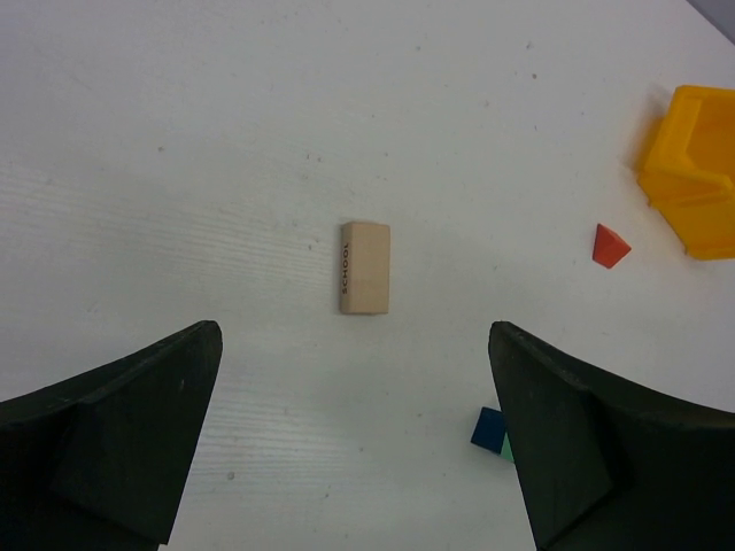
Q1. What's the range from the camera to the surface at 61,528? No need to be exact. Spell it out.
A1. seventy-seven millimetres

Q2. How far away does the surface at 348,38 sit from the point where this was shot? No need to be exact. Spell it out.
A2. three hundred eight millimetres

Q3. Depth reading at the surface at 649,196? No need to be exact. Spell it out.
A3. four hundred eighty millimetres

Q4. Which object has the greater depth, the surface at 232,125 or the surface at 465,526?
A4. the surface at 465,526

Q5. What is the depth value of the surface at 666,464? No need to be exact. Spell it out.
A5. sixty millimetres

Q6. depth of the surface at 651,472
No need to be exact. Spell it out.
A6. sixty-three millimetres

